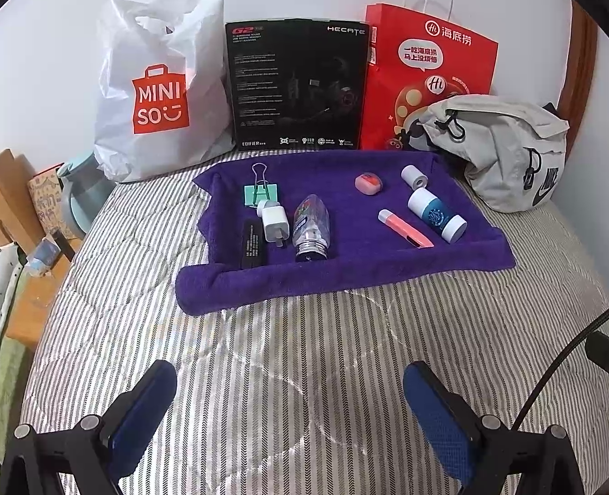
[request] how far is it the green binder clip at column 259, row 192 to pixel column 431, row 487
[reply] around 0.360m
[request] Does the camera see the black box at column 295, row 87 from a shorter distance than the purple towel at column 340, row 273? Reply YES or NO.
[reply] NO
[request] How far from the camera would you say the white shopping bag at column 158, row 82 is?
[reply] around 0.297m
